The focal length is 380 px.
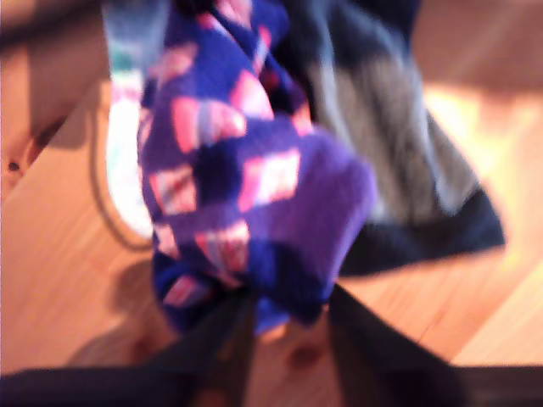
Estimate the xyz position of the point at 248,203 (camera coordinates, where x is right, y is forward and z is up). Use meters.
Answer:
(-0.010, 0.113, 0.002)

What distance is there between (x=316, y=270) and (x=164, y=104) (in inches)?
2.65

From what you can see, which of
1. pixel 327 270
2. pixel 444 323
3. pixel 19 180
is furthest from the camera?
pixel 19 180

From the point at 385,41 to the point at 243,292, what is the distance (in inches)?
5.14

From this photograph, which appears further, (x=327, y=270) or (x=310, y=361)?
(x=310, y=361)

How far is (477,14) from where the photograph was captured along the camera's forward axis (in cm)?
19.0

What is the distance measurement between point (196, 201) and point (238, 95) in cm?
3.6

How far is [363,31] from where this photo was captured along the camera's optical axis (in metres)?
0.175

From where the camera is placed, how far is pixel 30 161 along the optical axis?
0.212 m

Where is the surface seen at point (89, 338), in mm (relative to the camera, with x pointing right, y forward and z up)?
(-104, 211, -70)

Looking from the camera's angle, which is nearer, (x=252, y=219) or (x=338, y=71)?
(x=252, y=219)

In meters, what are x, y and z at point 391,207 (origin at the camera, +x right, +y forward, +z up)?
(0.047, 0.165, 0.002)

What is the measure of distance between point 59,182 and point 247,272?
147mm

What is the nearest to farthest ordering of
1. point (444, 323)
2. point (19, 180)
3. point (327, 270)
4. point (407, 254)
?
point (327, 270)
point (407, 254)
point (444, 323)
point (19, 180)

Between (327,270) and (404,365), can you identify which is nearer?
(404,365)

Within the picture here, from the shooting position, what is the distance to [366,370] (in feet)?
0.289

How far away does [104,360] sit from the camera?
210mm

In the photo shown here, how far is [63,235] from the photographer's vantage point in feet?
0.692

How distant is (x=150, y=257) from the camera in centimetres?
20.6

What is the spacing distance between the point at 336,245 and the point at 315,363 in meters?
0.111

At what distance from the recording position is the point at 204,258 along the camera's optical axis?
0.126 m

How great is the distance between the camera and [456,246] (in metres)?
0.162

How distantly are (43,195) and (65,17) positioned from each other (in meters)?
0.098
